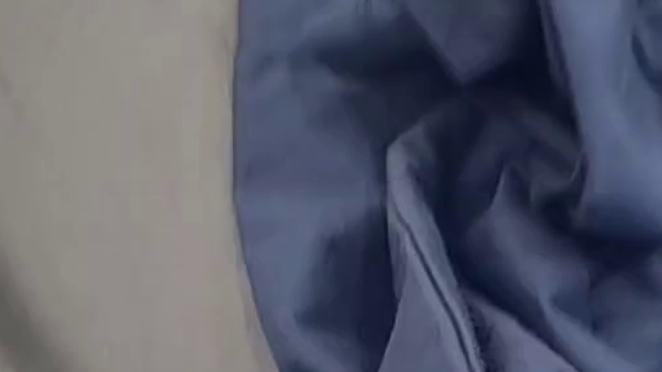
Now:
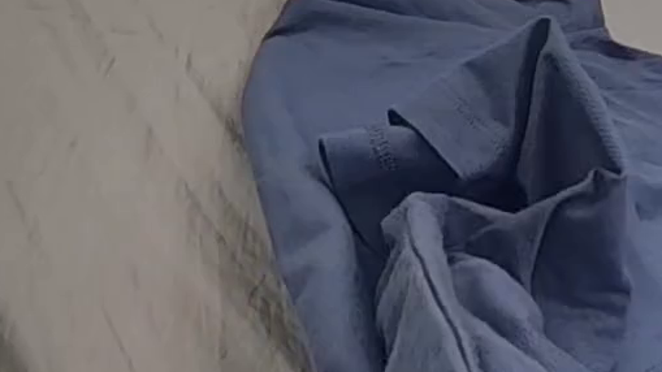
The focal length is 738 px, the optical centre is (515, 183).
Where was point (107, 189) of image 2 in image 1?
[108, 40]
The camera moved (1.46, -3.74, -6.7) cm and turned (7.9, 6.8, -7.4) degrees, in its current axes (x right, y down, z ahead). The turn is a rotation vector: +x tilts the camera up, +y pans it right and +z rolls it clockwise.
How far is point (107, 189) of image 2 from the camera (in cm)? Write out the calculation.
In image 1: (108, 40)
Lens distortion: too large to triangulate
Depth by eye ≈ 26.4 cm
